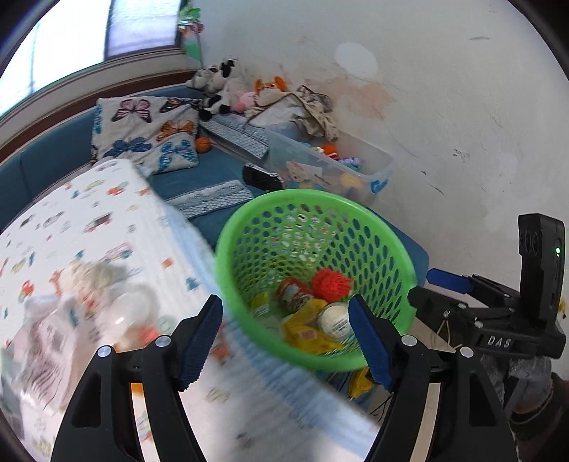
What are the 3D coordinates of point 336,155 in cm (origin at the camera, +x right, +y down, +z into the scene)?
(21.3, -34.7, 81.2)

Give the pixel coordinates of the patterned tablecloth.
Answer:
(89,231)

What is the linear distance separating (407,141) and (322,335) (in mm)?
735

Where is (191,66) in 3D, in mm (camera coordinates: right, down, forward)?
(-706, -1346, 1157)

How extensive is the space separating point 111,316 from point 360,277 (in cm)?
38.5

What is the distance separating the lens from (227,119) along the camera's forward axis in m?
0.979

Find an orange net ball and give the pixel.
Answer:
[333,283]

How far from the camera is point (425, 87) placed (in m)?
0.493

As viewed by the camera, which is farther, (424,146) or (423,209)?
(423,209)

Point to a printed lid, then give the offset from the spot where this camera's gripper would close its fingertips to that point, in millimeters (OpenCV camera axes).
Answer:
[336, 320], offset (92, 100, 223)

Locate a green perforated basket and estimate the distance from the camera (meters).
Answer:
[398,249], 0.301 meters

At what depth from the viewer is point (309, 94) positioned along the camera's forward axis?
0.772 m

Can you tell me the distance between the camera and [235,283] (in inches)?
8.69

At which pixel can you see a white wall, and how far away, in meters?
[445, 107], 0.485 meters

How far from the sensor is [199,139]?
1.022 m

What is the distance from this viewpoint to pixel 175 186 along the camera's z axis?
818 millimetres

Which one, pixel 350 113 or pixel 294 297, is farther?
pixel 350 113

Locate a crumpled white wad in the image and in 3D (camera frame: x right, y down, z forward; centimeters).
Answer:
(96, 275), at (-17.6, 3.2, 14.8)

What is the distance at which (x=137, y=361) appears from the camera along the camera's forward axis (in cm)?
6.1

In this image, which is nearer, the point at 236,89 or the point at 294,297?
the point at 294,297

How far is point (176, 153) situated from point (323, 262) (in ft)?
2.832

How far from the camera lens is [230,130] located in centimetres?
96.4

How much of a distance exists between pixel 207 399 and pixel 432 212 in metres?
0.900
